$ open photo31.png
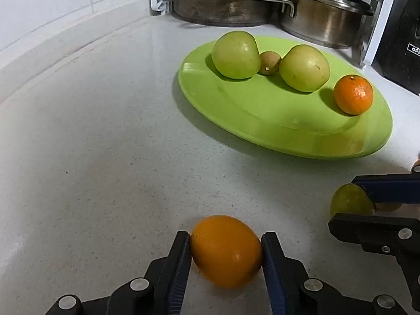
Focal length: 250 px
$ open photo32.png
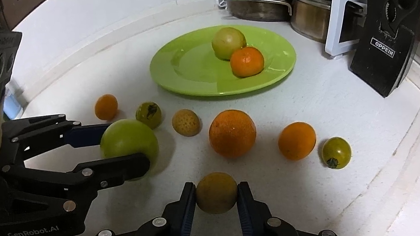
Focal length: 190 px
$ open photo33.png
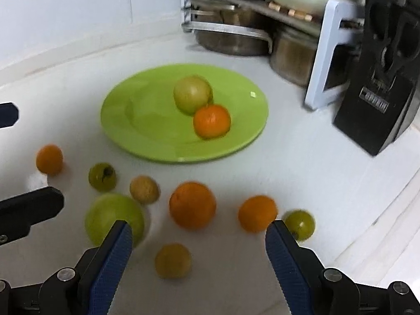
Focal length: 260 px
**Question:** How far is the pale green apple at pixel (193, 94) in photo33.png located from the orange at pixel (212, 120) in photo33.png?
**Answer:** 2 inches or so.

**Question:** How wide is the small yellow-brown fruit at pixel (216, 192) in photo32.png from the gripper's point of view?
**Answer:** About 1 inch across.

